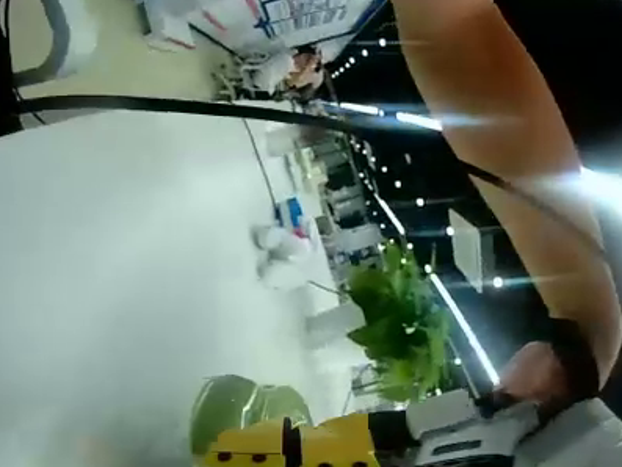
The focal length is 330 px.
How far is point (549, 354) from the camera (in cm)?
15.8
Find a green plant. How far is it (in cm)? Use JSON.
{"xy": [403, 339], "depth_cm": 62.6}
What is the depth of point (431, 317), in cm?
62.9
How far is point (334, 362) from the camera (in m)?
0.725
